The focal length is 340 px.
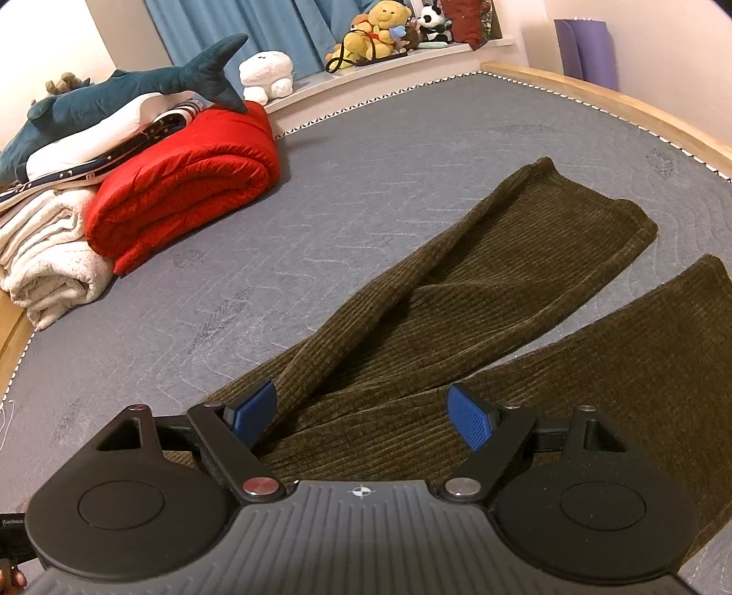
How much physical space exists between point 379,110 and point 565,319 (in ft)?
3.586

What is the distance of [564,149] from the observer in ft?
2.086

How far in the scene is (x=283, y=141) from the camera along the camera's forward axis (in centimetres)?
121.0

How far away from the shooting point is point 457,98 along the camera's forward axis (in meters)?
1.028

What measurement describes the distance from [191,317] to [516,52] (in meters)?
1.671

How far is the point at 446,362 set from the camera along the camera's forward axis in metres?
0.361

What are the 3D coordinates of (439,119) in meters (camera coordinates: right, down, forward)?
(0.226, -0.586, 0.918)

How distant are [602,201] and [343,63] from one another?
140.7cm

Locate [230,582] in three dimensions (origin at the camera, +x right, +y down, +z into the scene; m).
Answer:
(-0.019, 0.038, 0.034)

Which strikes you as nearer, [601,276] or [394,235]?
[601,276]

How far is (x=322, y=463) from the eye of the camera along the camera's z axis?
292 millimetres

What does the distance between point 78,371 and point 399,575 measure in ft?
3.085

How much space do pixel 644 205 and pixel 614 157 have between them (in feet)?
0.674

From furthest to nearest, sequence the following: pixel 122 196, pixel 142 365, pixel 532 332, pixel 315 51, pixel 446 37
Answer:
pixel 315 51 → pixel 446 37 → pixel 122 196 → pixel 142 365 → pixel 532 332

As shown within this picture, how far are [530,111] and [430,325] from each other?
848 millimetres

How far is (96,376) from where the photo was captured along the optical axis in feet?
1.928

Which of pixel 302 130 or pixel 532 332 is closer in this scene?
pixel 532 332

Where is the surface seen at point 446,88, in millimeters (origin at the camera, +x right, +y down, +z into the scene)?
(331, -906, 1160)

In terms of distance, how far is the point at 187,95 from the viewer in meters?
0.851

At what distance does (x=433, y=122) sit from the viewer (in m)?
0.914

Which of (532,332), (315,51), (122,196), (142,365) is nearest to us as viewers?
(532,332)

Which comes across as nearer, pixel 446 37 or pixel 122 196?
pixel 122 196

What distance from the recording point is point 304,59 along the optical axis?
154.7 centimetres
